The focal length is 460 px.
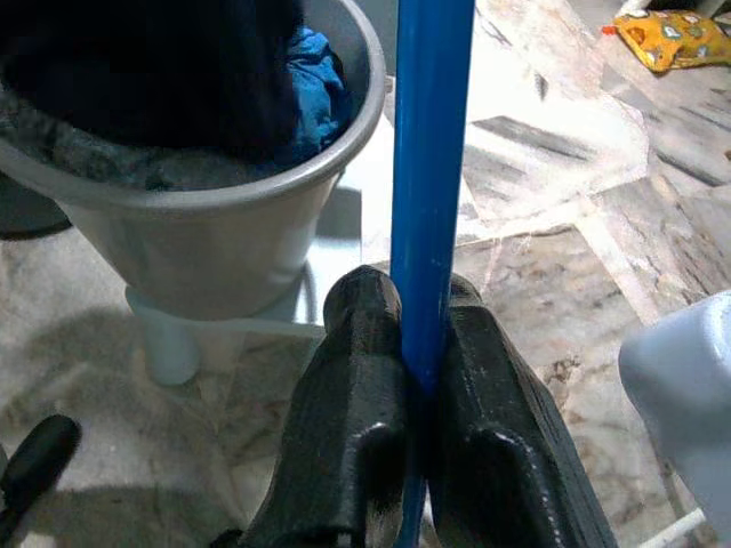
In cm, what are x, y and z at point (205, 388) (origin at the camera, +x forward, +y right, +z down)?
(77.9, -26.4, 20.1)

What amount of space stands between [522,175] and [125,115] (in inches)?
40.07

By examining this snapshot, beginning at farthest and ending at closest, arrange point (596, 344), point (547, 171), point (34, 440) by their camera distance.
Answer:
point (547, 171)
point (596, 344)
point (34, 440)

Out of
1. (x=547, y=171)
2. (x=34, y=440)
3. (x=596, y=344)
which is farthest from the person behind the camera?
(x=547, y=171)

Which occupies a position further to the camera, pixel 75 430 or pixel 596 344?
pixel 596 344

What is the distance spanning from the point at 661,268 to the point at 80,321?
123.3cm

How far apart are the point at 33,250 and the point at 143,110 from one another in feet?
2.241

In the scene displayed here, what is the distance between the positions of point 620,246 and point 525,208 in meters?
0.247

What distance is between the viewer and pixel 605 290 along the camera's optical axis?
1037 millimetres

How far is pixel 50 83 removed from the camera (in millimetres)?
295

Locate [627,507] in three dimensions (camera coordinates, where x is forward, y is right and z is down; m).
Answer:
(0.828, 0.474, 0.428)

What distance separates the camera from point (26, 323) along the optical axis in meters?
0.772

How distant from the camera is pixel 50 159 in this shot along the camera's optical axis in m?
0.302

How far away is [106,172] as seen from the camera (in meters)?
0.316

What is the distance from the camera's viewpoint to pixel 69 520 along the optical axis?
66.3cm

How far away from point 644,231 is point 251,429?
1026 mm

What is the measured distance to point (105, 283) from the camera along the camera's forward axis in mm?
826

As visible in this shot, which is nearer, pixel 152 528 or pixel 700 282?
pixel 152 528

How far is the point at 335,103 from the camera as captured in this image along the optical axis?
1.432 ft

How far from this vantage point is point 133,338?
792 mm

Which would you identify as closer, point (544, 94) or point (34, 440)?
point (34, 440)

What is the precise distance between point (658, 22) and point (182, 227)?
1806mm

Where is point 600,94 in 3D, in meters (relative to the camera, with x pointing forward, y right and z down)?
(1.378, 0.708, -0.519)
